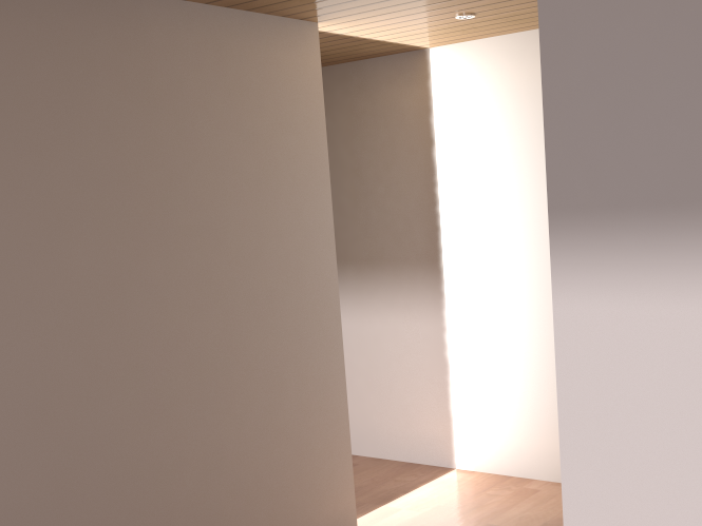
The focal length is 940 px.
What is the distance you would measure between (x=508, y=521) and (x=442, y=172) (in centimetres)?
219

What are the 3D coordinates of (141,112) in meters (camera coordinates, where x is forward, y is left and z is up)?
(3.99, 0.86, 0.62)

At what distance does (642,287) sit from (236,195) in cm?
262

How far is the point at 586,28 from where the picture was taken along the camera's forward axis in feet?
6.94

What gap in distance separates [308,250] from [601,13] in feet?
9.29

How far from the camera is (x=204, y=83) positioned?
4.26 m

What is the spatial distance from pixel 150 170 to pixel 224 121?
1.61 feet

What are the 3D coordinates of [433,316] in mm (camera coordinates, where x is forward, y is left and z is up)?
(6052, -535, -349)

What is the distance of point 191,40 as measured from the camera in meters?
4.21

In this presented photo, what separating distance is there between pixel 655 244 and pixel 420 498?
12.4 ft

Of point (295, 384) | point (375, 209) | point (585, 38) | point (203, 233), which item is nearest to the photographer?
point (585, 38)

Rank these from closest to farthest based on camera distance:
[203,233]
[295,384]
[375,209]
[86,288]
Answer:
[86,288], [203,233], [295,384], [375,209]

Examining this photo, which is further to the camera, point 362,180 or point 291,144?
point 362,180

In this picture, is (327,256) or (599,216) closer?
(599,216)

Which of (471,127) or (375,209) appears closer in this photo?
(471,127)

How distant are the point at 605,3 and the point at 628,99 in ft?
0.72

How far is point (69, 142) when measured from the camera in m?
3.73

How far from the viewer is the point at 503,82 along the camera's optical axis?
5.57 m

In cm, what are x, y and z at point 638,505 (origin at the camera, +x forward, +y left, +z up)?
(214, -68, -57)

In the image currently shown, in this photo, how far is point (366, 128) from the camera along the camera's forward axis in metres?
6.25

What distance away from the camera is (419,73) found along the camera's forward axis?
5940 mm

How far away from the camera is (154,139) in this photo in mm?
4042

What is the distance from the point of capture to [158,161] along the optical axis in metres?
4.05
